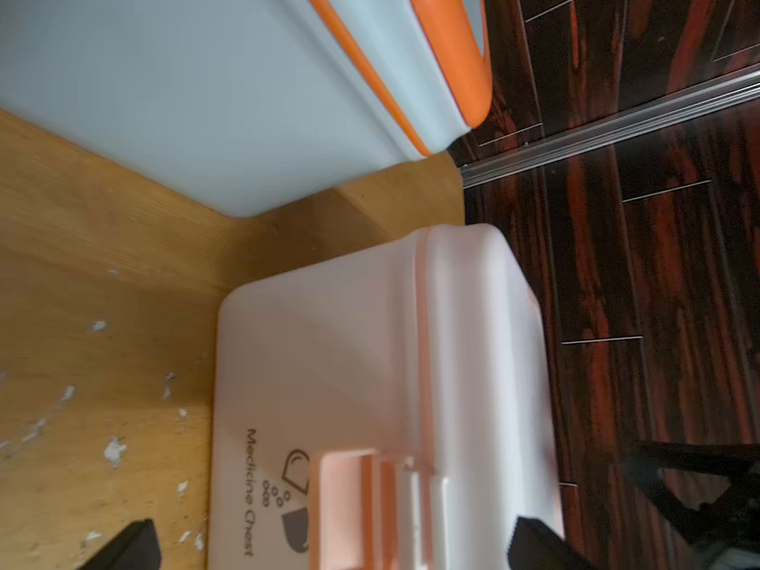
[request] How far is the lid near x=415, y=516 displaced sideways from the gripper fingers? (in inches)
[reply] Right by 1.2 inches.
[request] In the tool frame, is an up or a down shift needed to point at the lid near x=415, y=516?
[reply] Down.
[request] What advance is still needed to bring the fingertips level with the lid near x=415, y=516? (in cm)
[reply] Approx. 2.6 centimeters.
